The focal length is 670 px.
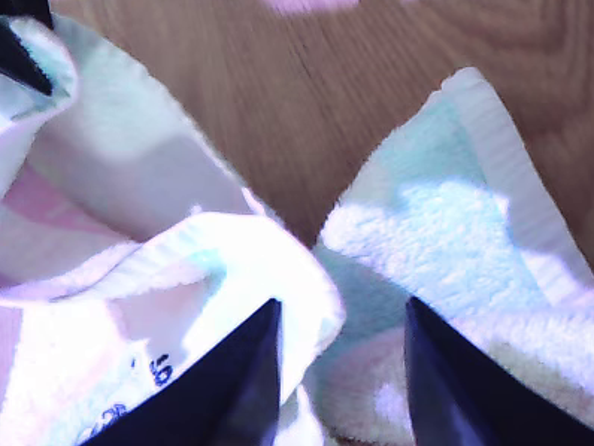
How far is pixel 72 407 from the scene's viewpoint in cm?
22.3

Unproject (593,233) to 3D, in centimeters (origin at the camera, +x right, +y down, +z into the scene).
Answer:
(8.1, 0.3, 18.3)

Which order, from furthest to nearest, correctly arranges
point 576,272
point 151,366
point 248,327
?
1. point 151,366
2. point 576,272
3. point 248,327

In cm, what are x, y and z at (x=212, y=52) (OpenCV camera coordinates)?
(-3.5, -7.1, 27.8)

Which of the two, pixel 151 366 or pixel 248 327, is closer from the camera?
pixel 248 327

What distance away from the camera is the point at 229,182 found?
0.22 meters

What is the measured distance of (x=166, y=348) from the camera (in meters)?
0.21

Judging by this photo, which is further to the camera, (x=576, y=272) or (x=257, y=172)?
(x=257, y=172)

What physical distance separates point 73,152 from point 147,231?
3.6 centimetres

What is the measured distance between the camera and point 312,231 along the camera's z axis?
22.4 centimetres

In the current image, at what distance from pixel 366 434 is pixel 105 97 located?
5.17 inches

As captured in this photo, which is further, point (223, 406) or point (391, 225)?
point (391, 225)

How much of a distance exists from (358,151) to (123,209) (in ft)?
0.27

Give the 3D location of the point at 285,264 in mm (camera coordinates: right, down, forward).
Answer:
(-3, 11, 177)

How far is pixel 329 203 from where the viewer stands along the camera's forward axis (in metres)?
0.23

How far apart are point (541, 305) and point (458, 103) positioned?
6.4cm

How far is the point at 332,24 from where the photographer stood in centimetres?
25.4

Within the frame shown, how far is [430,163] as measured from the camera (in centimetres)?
20.1

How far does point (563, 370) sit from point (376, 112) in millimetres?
104

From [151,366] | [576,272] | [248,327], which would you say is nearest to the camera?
[248,327]

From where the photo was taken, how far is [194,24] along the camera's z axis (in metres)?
0.29

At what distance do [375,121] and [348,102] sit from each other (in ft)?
0.05

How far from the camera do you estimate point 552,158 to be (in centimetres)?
19.6
